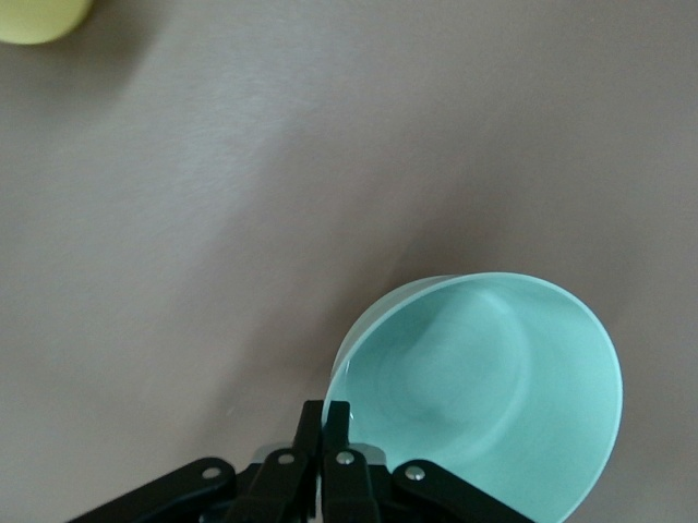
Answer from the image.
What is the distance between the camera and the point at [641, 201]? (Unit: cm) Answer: Approximately 20.0 cm.
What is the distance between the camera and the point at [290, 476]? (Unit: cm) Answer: Approximately 10.9 cm.
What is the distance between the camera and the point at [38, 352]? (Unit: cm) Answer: Approximately 18.7 cm.
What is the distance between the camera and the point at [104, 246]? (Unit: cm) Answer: Approximately 17.9 cm.
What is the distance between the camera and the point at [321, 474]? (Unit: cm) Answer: Approximately 11.6 cm.
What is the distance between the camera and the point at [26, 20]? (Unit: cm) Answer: Approximately 13.2 cm.
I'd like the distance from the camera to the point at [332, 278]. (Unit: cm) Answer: 19.2 cm or so.
